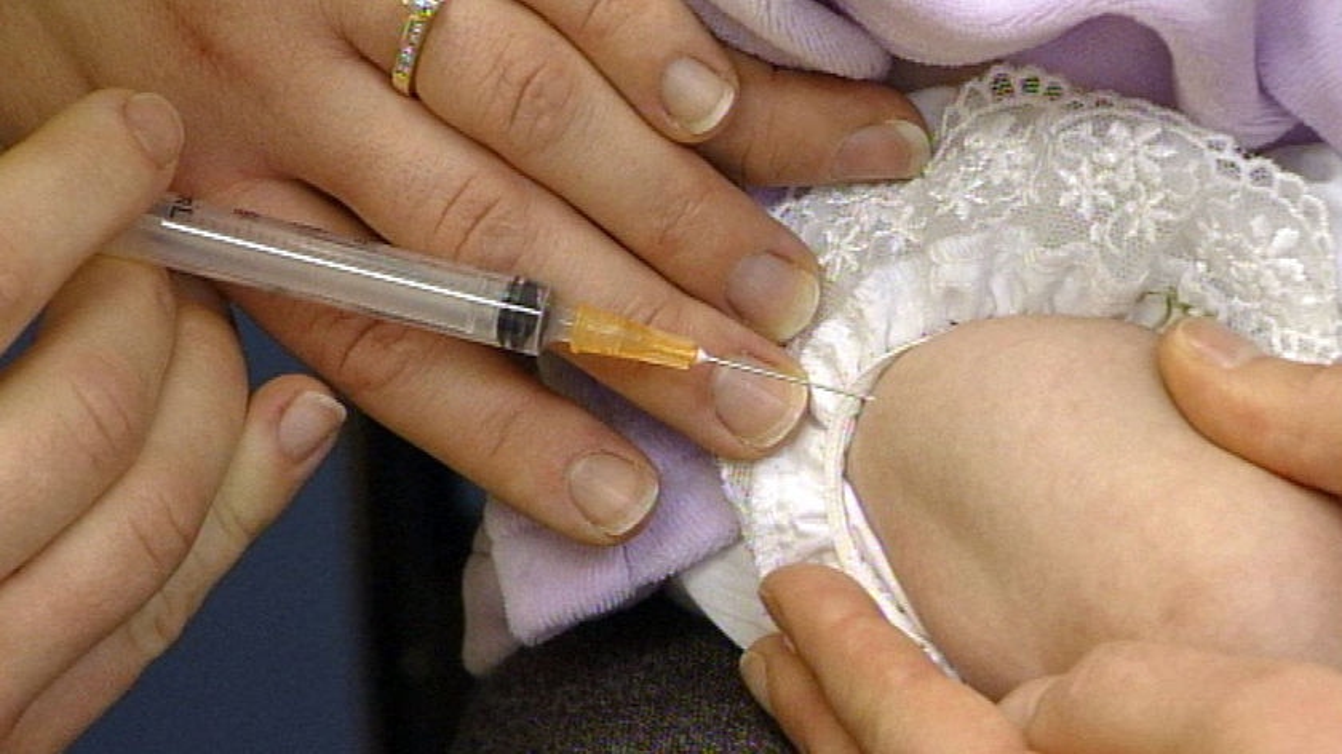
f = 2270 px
Operator: Depth to the syringe at <397, 285>, please.
1. 650 mm
2. 308 mm
Robot: 2
Operator: Estimate the camera's range to the needle tip.
1. 453 mm
2. 307 mm
Robot: 2
Operator: What distance is the point at <166, 401> from the camera at?
1. 309 mm
2. 504 mm
3. 189 mm
Robot: 1
